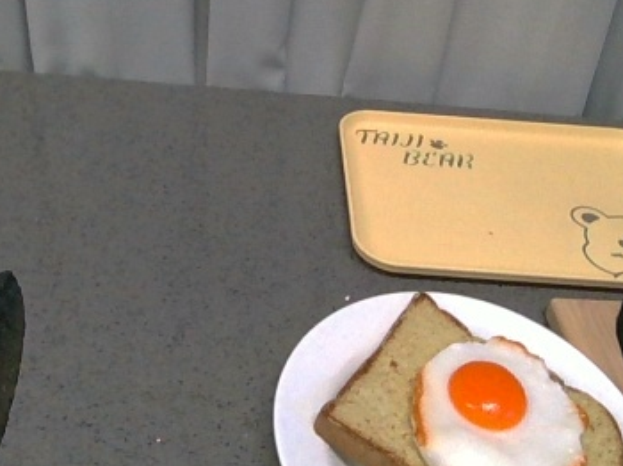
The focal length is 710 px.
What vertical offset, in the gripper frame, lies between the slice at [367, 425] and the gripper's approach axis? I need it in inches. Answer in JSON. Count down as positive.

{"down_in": 8.5}

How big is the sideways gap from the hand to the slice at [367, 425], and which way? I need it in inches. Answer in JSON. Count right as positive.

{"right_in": 1.9}

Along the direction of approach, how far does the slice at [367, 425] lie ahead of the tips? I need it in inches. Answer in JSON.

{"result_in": 6.2}

